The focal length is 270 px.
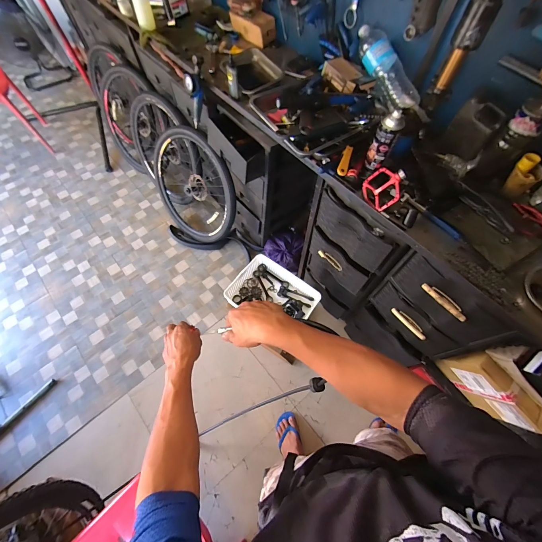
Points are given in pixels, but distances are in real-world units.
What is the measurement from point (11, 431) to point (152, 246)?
1143 millimetres

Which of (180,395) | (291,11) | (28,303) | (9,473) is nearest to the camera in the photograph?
(180,395)

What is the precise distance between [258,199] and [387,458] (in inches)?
45.82

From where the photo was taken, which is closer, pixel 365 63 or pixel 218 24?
pixel 365 63

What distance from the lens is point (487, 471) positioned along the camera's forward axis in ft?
0.797

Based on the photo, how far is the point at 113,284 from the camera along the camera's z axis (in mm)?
1641

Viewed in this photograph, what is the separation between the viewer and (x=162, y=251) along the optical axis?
1742mm

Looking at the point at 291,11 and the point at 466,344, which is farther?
the point at 291,11

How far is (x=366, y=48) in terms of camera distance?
0.865 meters

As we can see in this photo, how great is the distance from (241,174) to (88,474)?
1.528 m

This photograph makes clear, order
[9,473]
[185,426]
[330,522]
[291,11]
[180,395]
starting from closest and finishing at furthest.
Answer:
[330,522] → [185,426] → [180,395] → [291,11] → [9,473]

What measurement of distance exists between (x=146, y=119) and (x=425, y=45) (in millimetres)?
1688

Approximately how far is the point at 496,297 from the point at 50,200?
2.564m

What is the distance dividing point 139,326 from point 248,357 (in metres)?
0.645

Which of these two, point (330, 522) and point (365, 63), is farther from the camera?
point (365, 63)

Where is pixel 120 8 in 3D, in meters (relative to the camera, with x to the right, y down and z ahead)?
(-0.725, -1.268, 1.296)

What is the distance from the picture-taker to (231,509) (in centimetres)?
115.2

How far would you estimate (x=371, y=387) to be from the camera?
366 millimetres

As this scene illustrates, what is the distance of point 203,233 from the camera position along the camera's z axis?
1685mm

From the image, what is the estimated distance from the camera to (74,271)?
5.539 ft

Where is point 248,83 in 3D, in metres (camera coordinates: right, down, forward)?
(-0.098, -0.801, 1.149)

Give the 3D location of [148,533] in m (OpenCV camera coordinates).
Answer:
(-0.134, 0.286, 0.292)

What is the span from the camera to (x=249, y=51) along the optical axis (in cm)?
112.2
